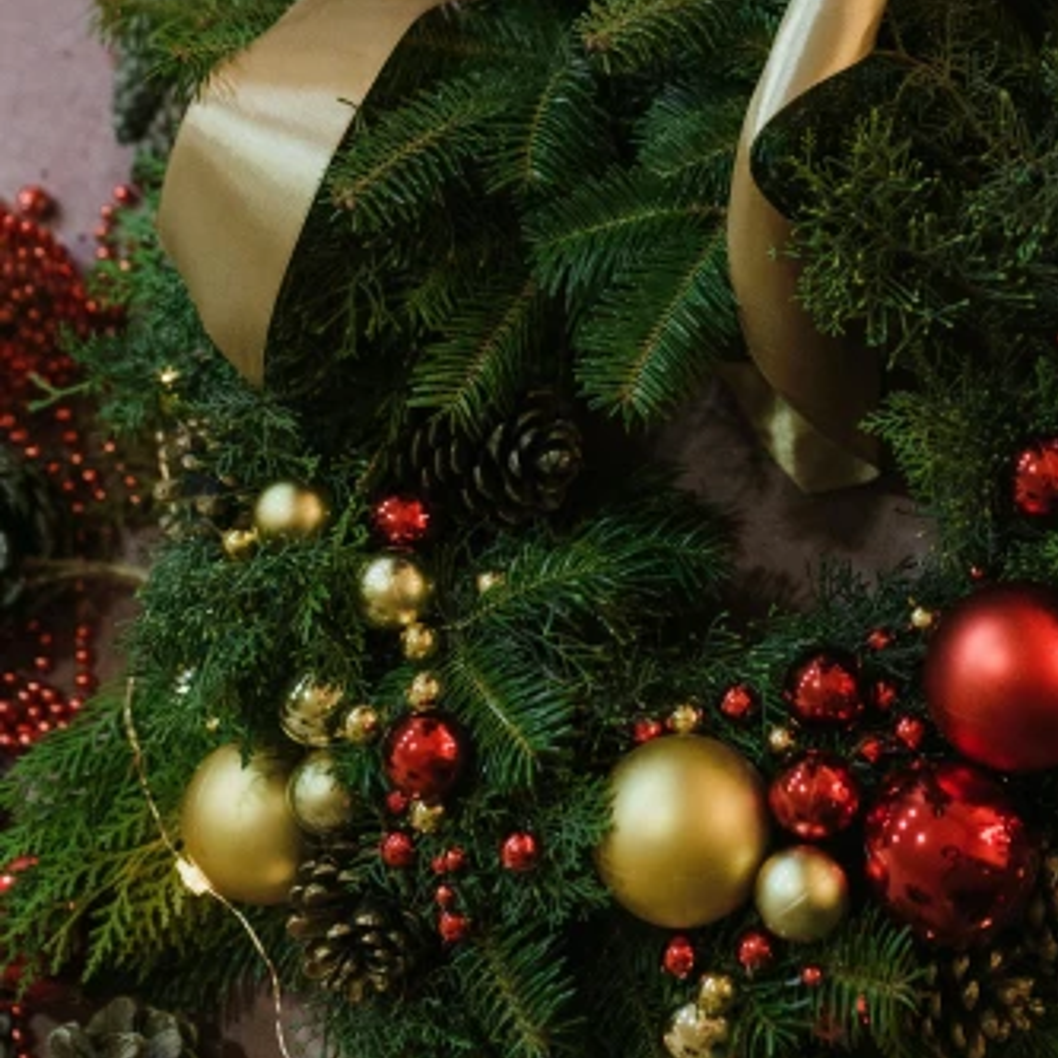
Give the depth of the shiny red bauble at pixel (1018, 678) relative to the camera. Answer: 817 millimeters
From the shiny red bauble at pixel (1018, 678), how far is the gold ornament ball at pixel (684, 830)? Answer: 109 millimeters
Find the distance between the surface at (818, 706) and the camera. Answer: 852 millimeters
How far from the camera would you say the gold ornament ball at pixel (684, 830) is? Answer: 827 millimeters
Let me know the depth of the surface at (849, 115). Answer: 850 millimeters
